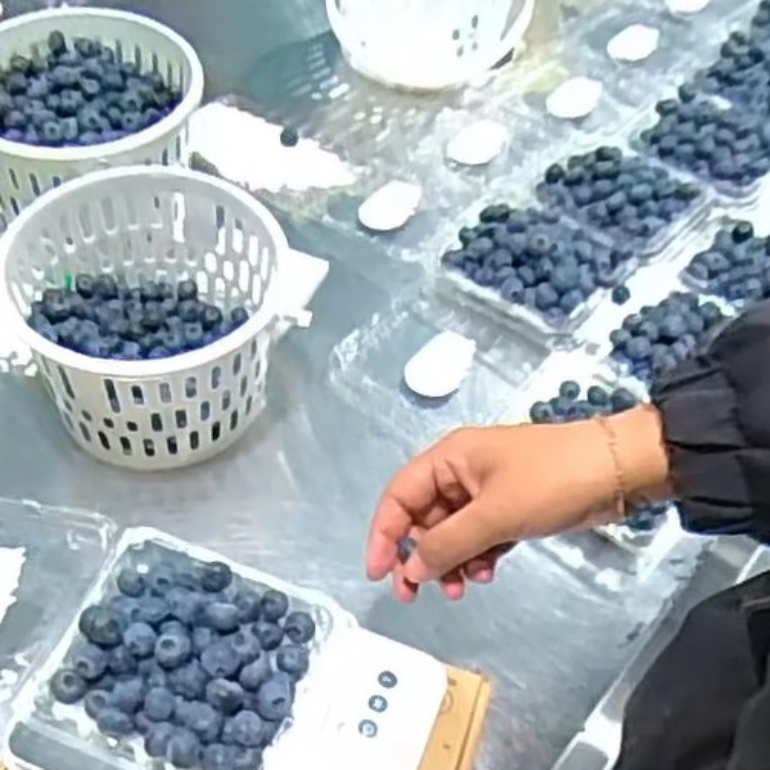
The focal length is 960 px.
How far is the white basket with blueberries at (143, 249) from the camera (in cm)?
62.3
